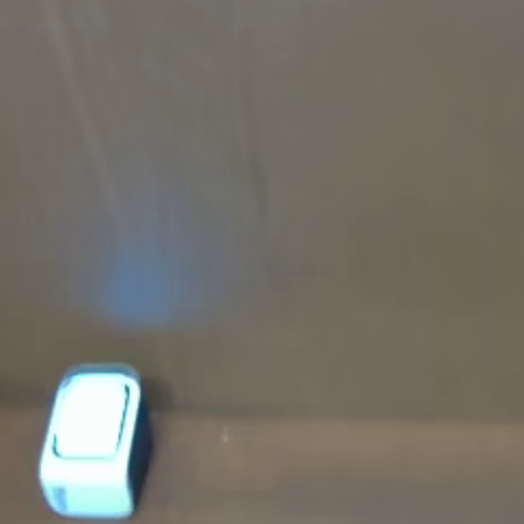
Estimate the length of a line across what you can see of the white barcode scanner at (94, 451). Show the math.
Actual size ≈ 15.5 cm
Opposite edges: (94, 365), (94, 518)
Size in the image = 518 - 365 = 153 px
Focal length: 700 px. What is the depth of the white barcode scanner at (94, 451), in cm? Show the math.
Distance from the camera = focal length · actual size / size in the image = 700 · 15.5 / 153 = 70.9 cm
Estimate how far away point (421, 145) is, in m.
0.537
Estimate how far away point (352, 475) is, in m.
0.694
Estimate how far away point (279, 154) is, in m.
0.568
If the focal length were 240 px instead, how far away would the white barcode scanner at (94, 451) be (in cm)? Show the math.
Distance from the camera = focal length · actual size / size in the image = 240 · 15.5 / 153 = 24.3 cm
